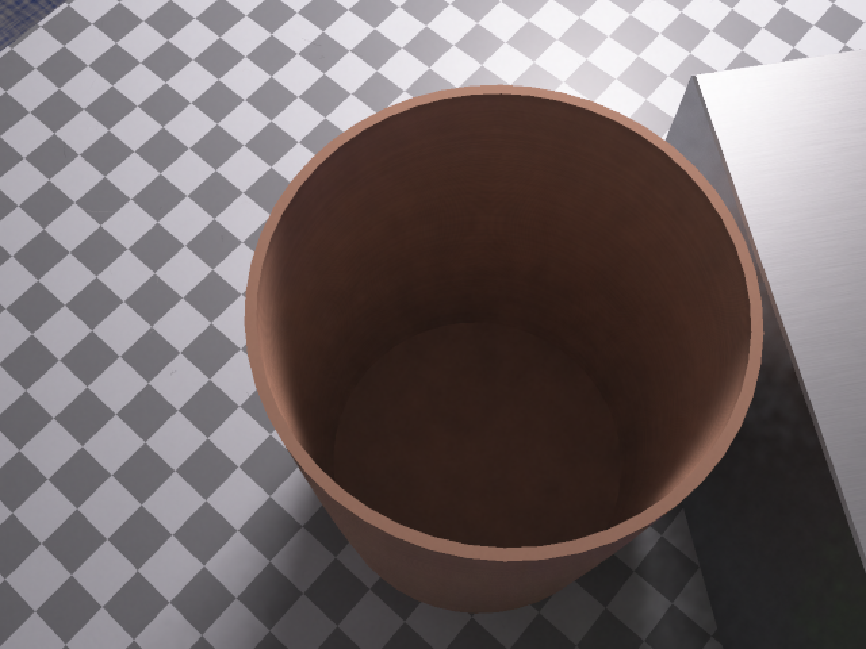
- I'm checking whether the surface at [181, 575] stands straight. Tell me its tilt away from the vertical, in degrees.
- 90°.
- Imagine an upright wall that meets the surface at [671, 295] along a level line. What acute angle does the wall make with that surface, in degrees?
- 0°.
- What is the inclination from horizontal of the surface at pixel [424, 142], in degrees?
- 90°.
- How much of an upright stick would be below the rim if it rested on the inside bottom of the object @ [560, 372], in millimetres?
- 143 mm.
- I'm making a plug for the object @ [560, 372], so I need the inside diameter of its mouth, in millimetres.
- 109 mm.
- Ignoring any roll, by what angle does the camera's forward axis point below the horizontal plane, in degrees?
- 68°.
